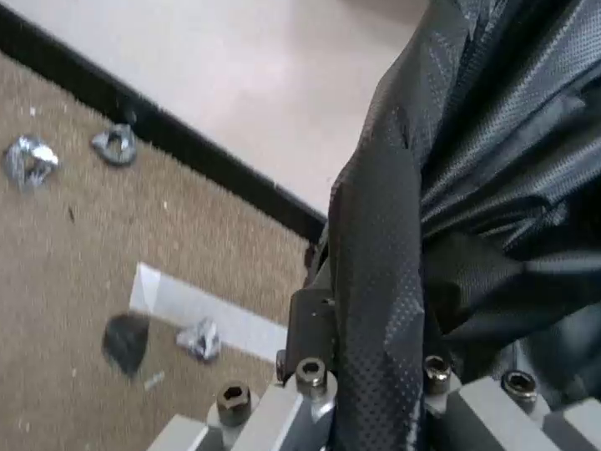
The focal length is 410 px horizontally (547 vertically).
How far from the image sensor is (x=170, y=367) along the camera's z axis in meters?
0.518

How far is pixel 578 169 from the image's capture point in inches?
6.33

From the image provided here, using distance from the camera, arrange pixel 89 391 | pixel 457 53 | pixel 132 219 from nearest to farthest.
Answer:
pixel 457 53, pixel 89 391, pixel 132 219

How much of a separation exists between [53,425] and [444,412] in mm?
457

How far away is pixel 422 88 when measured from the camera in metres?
0.144

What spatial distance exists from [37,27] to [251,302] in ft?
1.284

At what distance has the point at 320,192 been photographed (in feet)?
2.328

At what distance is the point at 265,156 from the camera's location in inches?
26.15

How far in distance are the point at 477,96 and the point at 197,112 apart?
505 millimetres

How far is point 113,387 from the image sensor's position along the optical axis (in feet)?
1.546

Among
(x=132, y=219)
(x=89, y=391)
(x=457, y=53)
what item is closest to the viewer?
(x=457, y=53)

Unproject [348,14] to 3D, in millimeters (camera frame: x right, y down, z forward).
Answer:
(61, -199, 517)

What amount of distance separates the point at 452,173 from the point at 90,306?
0.460m

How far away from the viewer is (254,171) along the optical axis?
2.244ft

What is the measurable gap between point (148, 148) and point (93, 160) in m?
0.084

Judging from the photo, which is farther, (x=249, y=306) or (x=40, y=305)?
(x=249, y=306)

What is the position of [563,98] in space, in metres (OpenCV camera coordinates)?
(0.112, -0.041, 0.169)

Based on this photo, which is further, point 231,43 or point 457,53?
point 231,43

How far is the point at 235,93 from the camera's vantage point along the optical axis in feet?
1.938

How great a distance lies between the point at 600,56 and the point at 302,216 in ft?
1.946

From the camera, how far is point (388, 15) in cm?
51.5

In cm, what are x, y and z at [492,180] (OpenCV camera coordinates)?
(8.0, -1.4, 16.6)
